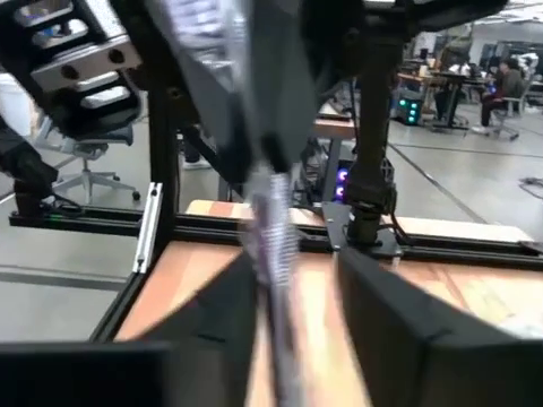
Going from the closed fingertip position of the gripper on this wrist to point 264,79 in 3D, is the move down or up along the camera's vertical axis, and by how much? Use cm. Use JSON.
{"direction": "up", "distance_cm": 4.5}

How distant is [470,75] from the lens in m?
5.432

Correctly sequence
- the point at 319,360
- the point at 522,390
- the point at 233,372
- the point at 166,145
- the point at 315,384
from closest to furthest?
the point at 522,390
the point at 233,372
the point at 315,384
the point at 319,360
the point at 166,145

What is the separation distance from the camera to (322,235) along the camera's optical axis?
27.23 inches

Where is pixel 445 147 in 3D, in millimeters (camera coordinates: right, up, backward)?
(2417, 780, -5099)

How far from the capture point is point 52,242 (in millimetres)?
2132

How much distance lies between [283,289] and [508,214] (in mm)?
3662

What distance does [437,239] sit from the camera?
27.74 inches

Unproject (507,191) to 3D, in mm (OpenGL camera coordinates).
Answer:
(2371, 120, -3679)

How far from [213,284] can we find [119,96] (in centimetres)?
11.6

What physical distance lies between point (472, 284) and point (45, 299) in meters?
1.794

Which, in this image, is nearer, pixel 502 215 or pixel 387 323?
pixel 387 323

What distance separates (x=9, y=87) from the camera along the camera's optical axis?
3.428 m

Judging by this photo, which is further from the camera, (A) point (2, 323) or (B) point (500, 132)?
(B) point (500, 132)

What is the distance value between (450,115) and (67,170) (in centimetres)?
530.0

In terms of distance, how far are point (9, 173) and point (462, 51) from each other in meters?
6.135

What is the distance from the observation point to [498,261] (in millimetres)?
662

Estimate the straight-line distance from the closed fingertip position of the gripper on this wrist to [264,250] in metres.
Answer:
0.024

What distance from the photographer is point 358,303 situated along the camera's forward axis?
87 millimetres

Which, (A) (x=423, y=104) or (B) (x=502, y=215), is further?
(A) (x=423, y=104)

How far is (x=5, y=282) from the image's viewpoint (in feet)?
5.849

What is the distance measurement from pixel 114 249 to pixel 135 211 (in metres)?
1.593

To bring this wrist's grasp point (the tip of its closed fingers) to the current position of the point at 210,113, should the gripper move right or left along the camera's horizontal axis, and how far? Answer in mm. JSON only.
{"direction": "left", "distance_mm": 24}

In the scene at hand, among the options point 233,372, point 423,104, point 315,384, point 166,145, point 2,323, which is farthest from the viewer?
point 423,104

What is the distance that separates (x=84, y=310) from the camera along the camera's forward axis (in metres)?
1.654

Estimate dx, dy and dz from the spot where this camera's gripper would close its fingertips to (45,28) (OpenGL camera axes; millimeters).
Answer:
(-94, 83, -25)

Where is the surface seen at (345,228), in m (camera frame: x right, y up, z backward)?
(0.141, -0.048, -0.699)
